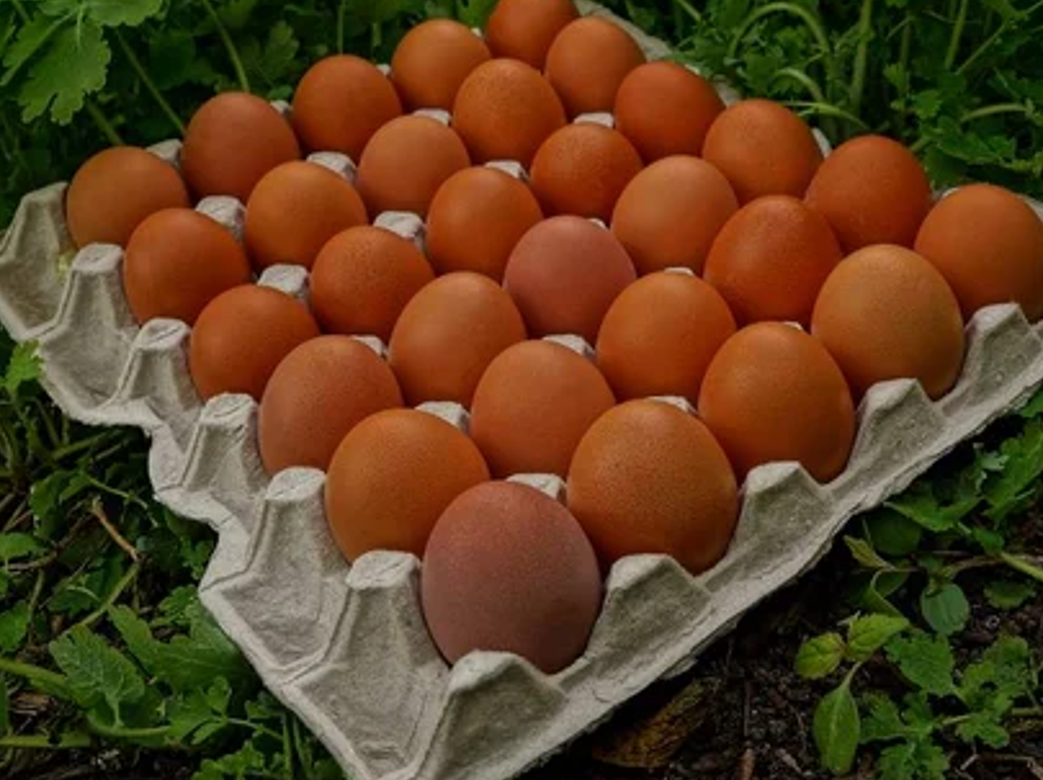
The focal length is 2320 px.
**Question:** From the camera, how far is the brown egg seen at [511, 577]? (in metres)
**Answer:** 0.564

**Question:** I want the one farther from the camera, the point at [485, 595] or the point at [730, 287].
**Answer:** point at [730, 287]

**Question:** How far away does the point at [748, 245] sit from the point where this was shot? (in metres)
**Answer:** 0.650

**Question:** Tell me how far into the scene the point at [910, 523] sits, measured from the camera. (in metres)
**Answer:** 0.617

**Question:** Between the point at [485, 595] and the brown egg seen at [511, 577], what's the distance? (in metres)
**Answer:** 0.008

